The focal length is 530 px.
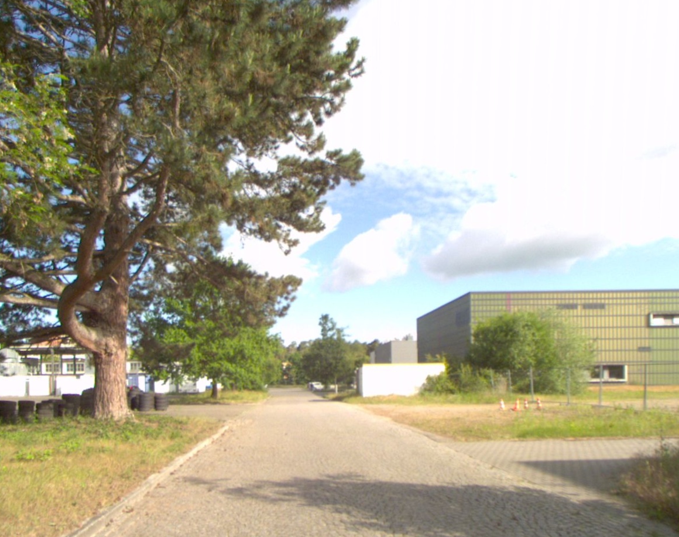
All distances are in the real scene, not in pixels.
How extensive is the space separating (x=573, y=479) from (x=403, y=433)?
7436 millimetres

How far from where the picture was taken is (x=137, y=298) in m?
21.1

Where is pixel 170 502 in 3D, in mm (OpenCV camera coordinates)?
(-2425, 3303, 6933)

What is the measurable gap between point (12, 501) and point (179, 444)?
680 centimetres

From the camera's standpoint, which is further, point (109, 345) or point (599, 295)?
point (599, 295)

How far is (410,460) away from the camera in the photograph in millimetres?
10589

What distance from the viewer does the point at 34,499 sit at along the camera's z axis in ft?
16.7

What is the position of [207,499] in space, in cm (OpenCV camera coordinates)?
(-191, 327, 703)

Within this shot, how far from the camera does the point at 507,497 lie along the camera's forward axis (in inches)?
289

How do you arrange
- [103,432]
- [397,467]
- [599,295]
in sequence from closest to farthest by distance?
[397,467] → [103,432] → [599,295]

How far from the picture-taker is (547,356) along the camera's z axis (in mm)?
39411

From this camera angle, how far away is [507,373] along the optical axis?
1659 inches

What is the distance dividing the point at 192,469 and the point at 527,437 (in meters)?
8.74

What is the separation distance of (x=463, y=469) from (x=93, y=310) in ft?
35.6

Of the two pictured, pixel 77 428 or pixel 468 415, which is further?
pixel 468 415

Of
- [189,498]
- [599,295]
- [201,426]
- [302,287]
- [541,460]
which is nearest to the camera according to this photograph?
[189,498]

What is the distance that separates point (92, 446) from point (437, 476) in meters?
7.27

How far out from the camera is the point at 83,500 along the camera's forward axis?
5958 millimetres

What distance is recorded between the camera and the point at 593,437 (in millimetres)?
13556

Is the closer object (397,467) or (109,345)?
(397,467)

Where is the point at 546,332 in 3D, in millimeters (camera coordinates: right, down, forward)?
(14677, 4821, 40081)

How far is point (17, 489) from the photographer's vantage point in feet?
19.2

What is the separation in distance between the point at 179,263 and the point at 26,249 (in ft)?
43.4
